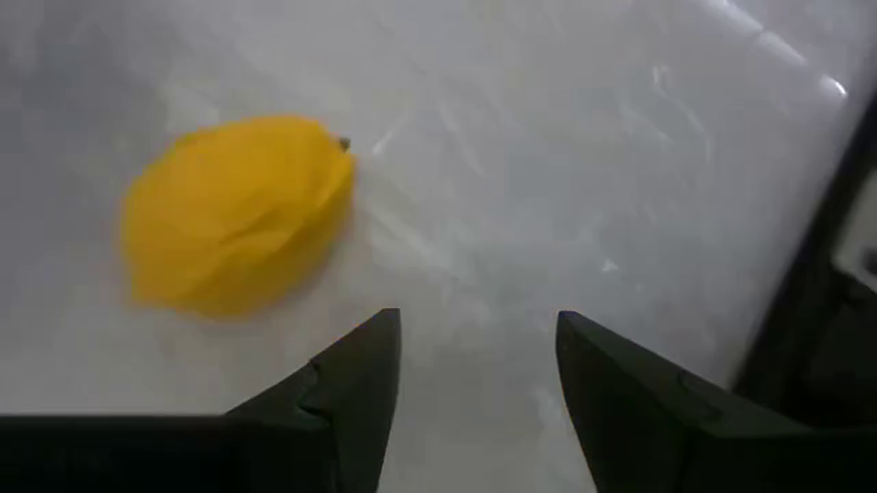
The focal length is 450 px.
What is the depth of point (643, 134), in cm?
18.7
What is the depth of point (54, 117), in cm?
15.3
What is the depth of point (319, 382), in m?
0.067
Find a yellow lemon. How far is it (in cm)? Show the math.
Location: (236, 210)
Edges: (122, 246), (351, 191)
Span in pixels = sqrt((351 - 122)**2 + (246 - 191)**2) = 236 px
Physical span ~ 6.3 cm
Distance = focal length * physical span / span in pixels = 450 * 6.3 / 236 = 12.0 cm
